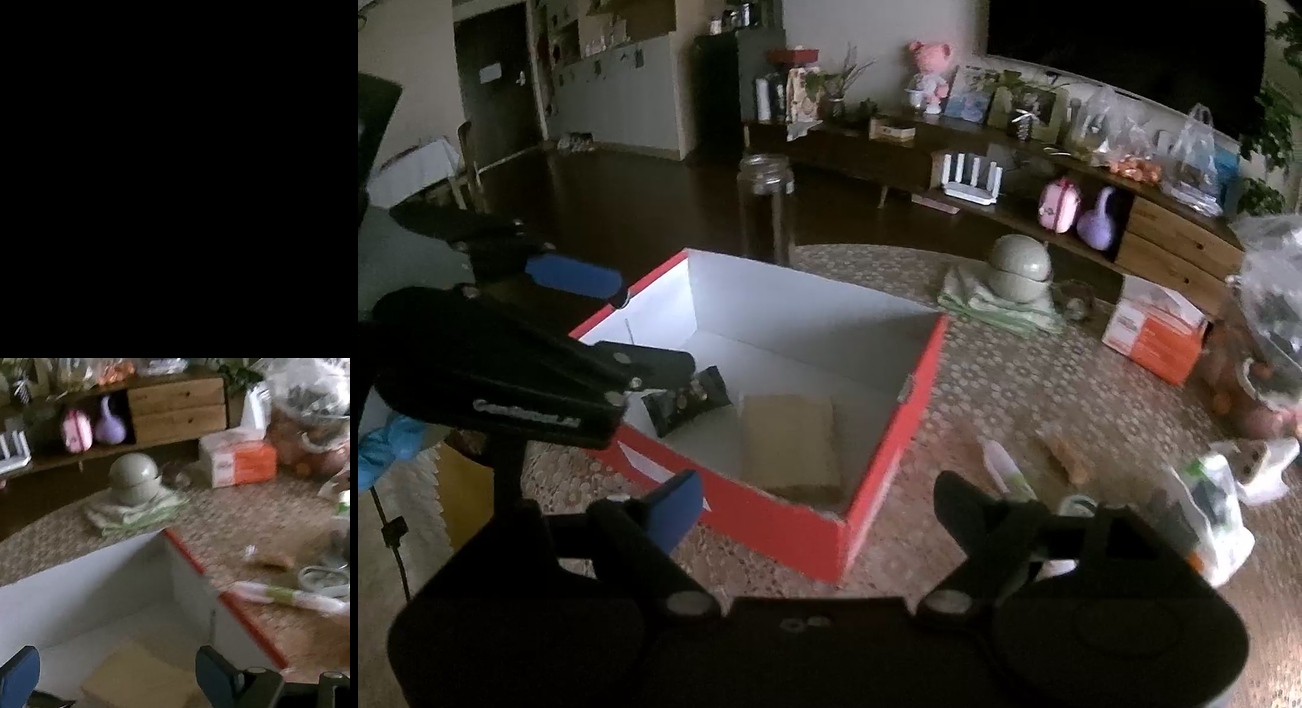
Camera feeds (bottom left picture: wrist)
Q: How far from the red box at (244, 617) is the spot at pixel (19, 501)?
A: 1726 millimeters.
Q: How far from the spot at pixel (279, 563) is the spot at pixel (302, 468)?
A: 300 millimeters.
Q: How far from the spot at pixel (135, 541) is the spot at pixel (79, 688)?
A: 170 millimeters.
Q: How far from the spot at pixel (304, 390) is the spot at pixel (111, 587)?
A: 495 millimeters.
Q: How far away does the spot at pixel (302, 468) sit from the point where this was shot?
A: 680 millimeters.
